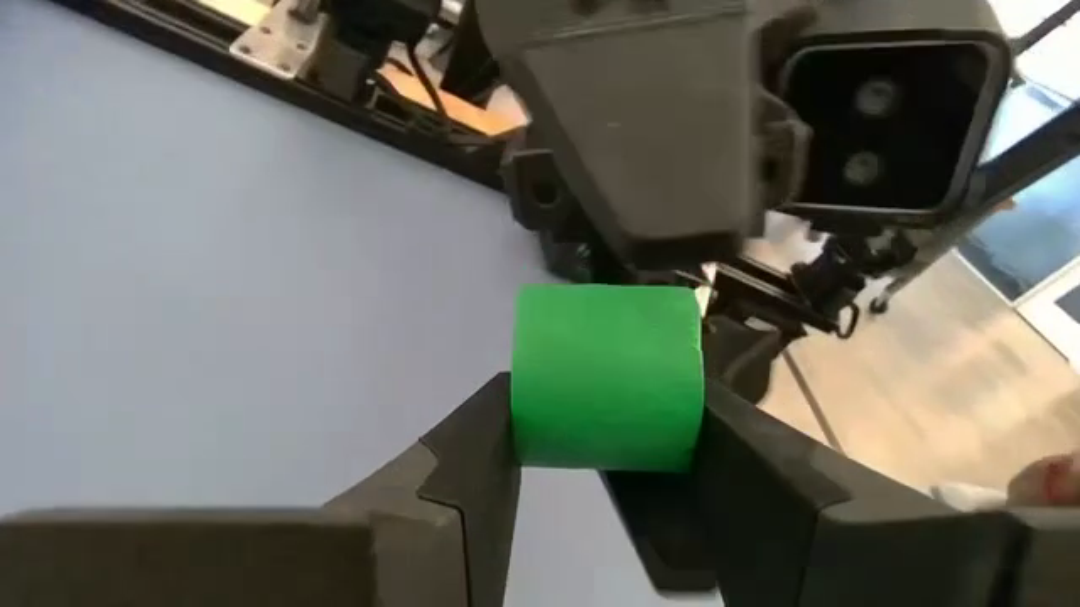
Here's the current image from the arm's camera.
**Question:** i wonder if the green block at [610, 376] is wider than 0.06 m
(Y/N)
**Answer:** N.

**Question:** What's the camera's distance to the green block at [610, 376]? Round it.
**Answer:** 0.09 m.

